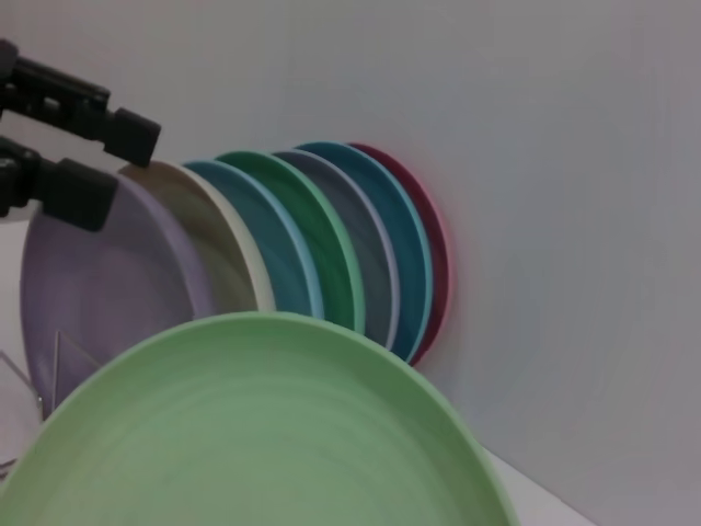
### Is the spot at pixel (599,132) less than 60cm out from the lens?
Yes.

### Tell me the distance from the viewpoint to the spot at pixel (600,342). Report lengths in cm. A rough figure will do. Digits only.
43

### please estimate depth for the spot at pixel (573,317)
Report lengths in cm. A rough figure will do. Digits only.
44

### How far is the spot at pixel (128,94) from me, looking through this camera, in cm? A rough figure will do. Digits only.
76

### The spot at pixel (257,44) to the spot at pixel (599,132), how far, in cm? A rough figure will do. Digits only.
33

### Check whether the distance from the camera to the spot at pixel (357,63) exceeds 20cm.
Yes.

